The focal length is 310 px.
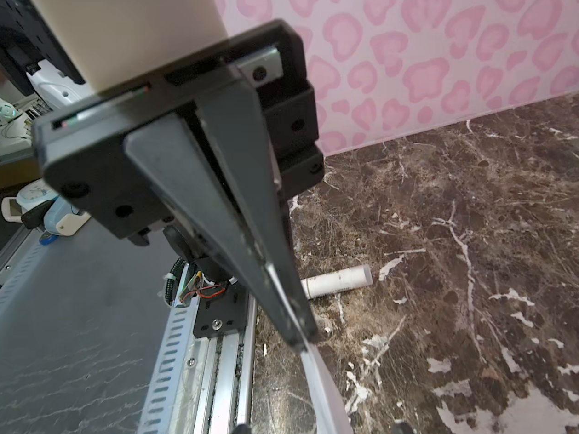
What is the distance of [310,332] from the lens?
3.43 inches

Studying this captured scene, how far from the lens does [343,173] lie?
0.56 m

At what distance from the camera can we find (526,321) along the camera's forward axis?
29.7cm

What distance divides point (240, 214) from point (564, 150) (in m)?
0.57

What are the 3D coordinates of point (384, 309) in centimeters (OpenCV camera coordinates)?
(11.5, 10.5, 35.7)

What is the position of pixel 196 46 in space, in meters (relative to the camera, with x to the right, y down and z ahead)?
(-0.033, -0.057, 0.120)

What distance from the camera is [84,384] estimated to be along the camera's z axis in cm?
41.1

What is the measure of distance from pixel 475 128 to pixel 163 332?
0.60m

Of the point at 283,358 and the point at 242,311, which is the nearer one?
the point at 283,358

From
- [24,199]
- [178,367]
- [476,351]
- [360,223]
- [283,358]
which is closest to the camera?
[476,351]

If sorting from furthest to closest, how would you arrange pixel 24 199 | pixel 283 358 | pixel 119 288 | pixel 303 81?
pixel 24 199 → pixel 119 288 → pixel 283 358 → pixel 303 81

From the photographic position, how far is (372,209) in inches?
18.84

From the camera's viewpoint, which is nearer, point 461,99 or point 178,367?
point 178,367

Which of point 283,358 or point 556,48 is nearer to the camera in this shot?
point 283,358

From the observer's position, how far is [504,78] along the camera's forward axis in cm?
60.1

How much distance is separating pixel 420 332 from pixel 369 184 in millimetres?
262

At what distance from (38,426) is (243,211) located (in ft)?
1.56

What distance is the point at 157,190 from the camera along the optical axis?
101 mm

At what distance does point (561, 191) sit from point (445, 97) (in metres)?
0.31

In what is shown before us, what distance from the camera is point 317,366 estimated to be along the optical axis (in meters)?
0.09

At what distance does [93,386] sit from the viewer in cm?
40.5

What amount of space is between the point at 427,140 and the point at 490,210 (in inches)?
7.74

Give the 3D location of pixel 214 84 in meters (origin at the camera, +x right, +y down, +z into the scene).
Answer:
(-0.024, -0.041, 0.109)
